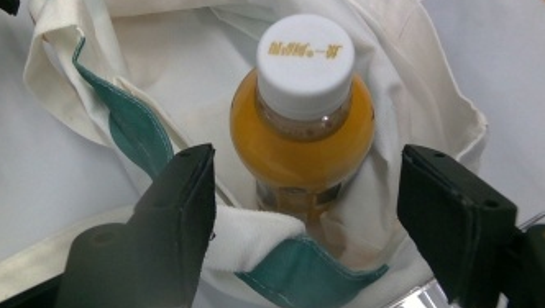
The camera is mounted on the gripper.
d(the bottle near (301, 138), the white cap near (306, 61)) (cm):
3
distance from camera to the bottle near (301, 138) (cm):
13
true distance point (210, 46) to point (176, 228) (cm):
25
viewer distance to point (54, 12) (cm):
19
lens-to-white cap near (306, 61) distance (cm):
10
